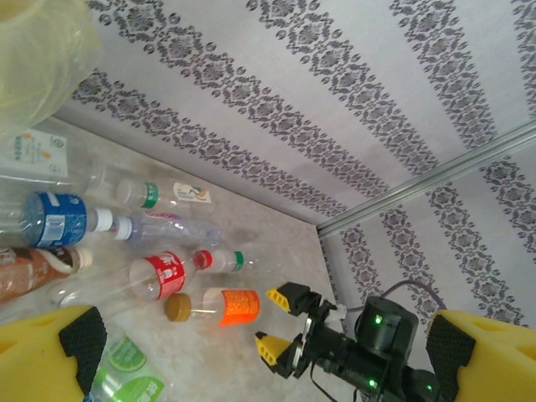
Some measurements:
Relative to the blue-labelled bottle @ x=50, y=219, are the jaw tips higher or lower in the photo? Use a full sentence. The jaw tips are lower in the photo.
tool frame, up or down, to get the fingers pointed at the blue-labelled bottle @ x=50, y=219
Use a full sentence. For pointing at the blue-labelled bottle @ x=50, y=219, the required vertical shift in the tool frame is down.
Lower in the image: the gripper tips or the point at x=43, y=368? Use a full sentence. In the image, the point at x=43, y=368 appears lower than the gripper tips.
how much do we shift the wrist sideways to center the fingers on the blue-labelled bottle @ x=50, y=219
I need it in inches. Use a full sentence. With respect to the gripper tips, the lateral displacement of the blue-labelled bottle @ x=50, y=219 is 9 inches left.
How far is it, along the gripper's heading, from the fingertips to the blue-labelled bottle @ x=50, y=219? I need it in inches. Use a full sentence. The axial distance from the jaws to the blue-labelled bottle @ x=50, y=219 is 9 inches.
